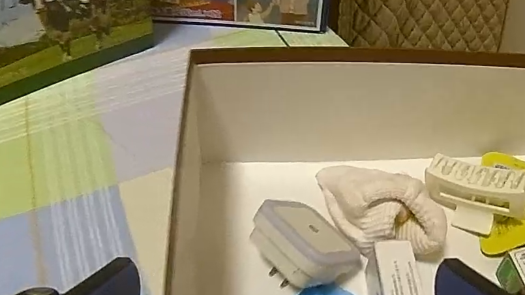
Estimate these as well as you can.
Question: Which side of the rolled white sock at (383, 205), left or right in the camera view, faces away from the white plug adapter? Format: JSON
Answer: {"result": "right"}

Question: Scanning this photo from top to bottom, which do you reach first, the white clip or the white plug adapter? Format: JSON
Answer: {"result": "the white clip"}

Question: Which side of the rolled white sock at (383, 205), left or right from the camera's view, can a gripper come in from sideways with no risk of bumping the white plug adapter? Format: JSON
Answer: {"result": "right"}

